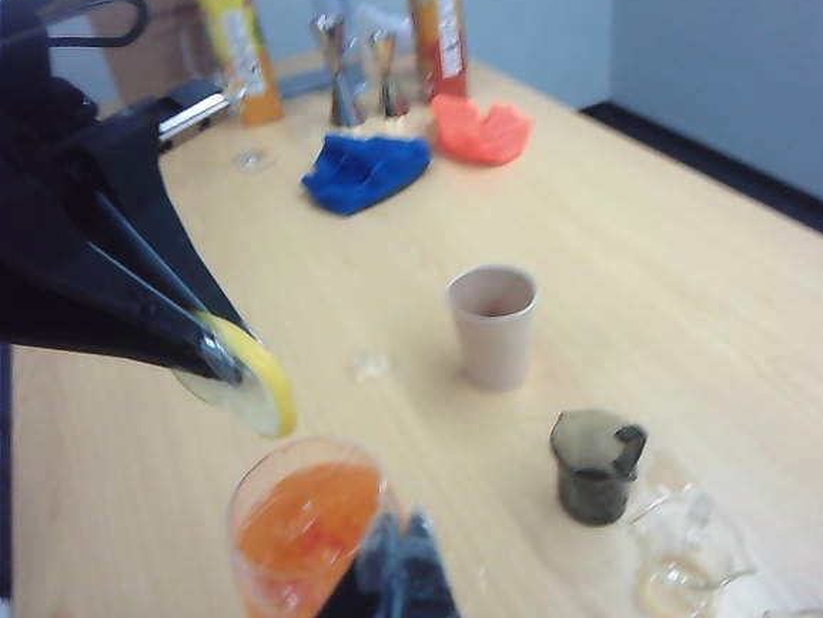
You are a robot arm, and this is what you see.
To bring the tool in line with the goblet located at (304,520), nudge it left.
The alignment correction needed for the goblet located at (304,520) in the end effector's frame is 6.2 centimetres to the left and 15.4 centimetres down.
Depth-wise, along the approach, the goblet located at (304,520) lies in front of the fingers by 11.9 centimetres.
